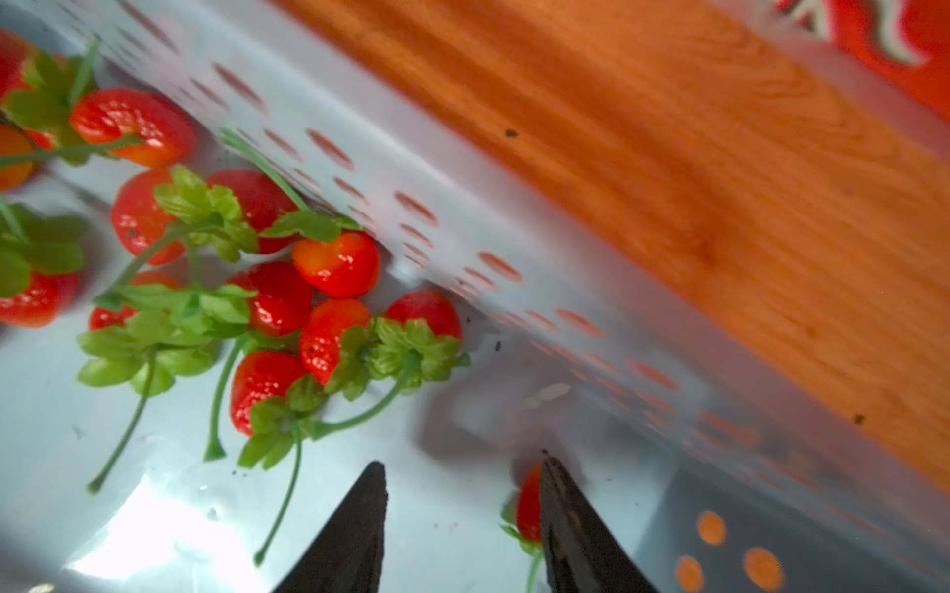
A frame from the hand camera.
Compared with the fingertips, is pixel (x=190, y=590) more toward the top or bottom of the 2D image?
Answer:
Bottom
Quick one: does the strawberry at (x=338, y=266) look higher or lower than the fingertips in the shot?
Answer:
Higher
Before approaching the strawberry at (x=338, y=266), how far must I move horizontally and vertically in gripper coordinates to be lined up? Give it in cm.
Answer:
Left by 4.0 cm, then up by 4.8 cm
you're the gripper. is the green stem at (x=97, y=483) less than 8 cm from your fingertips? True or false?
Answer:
False
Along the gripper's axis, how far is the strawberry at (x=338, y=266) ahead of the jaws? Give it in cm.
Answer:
Roughly 3.1 cm
